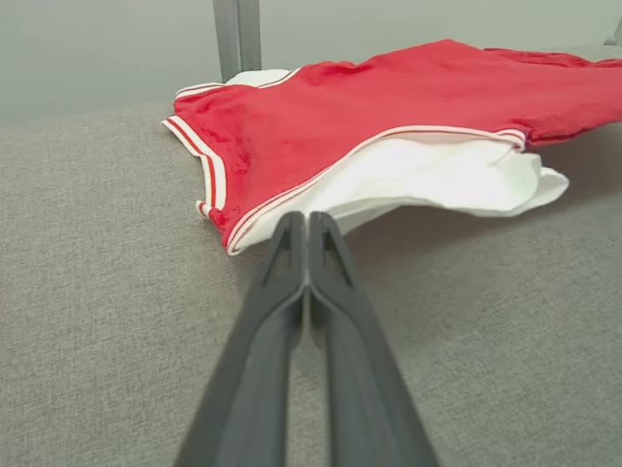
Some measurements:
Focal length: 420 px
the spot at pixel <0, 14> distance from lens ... 54 cm
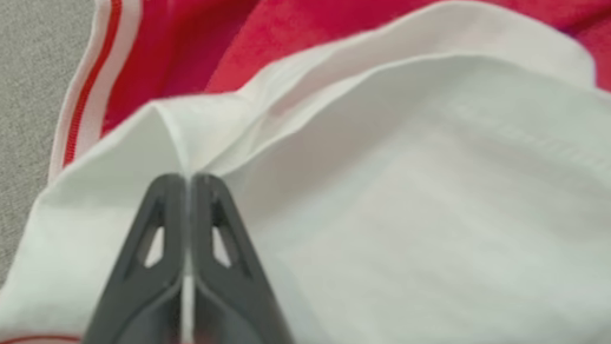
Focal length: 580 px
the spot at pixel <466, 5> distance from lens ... 12 cm
